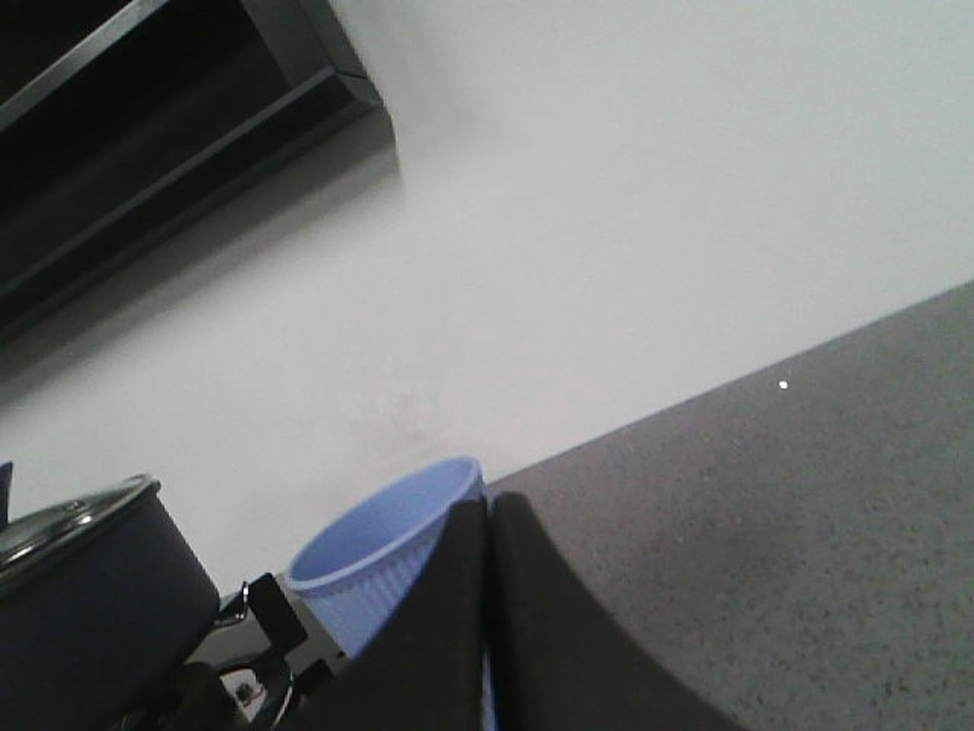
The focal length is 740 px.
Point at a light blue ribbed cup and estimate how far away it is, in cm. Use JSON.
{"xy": [356, 570], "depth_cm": 24.4}
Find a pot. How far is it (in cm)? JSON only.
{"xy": [110, 600], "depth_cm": 35.8}
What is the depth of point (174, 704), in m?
0.388
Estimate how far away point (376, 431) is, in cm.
62.6
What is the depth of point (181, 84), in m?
0.552
